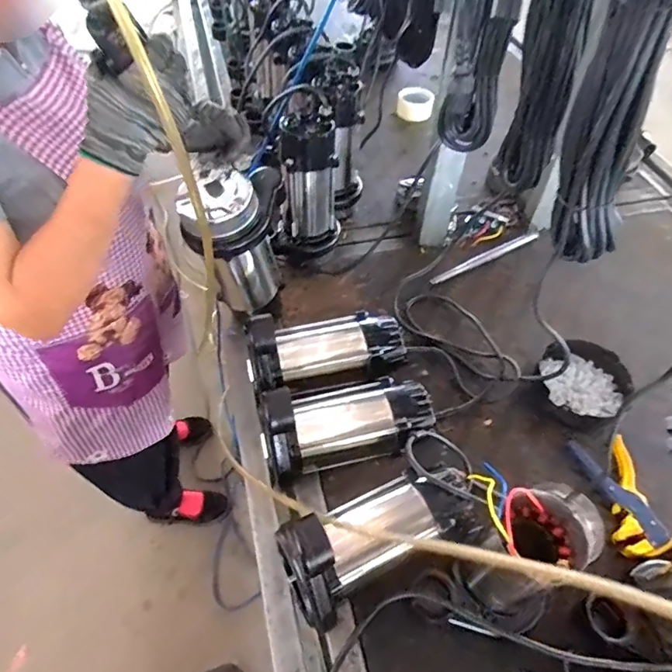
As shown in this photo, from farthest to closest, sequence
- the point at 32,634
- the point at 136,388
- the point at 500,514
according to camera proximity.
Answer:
the point at 32,634 → the point at 136,388 → the point at 500,514

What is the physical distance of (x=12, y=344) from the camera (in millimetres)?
704

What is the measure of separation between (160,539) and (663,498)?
119.0cm

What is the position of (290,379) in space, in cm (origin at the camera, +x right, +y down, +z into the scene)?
(-6.8, 6.5, 73.7)

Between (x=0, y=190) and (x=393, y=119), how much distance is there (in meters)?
1.01

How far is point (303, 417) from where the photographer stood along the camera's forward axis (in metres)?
0.67

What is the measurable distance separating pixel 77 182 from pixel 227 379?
720 millimetres

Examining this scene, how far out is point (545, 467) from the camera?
0.74m

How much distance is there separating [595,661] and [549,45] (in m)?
0.64

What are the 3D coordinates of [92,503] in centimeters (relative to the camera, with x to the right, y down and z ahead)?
(-69.3, 47.6, 140.8)

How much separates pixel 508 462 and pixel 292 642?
391 millimetres

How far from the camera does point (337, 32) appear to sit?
163.1 cm

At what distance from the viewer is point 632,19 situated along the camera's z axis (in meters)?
0.35

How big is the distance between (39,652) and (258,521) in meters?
0.97

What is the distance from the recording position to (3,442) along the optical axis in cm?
176.5

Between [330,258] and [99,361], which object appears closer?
[99,361]

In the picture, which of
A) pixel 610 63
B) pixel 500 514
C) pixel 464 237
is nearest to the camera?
pixel 610 63

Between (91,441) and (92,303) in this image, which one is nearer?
(92,303)

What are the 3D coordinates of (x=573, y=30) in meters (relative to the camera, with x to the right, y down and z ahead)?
(0.214, -0.274, 0.444)

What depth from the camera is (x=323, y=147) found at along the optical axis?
0.79 meters

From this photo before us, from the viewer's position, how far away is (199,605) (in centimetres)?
126.8

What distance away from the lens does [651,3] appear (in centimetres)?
34.2

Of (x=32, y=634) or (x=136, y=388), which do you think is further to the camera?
(x=32, y=634)
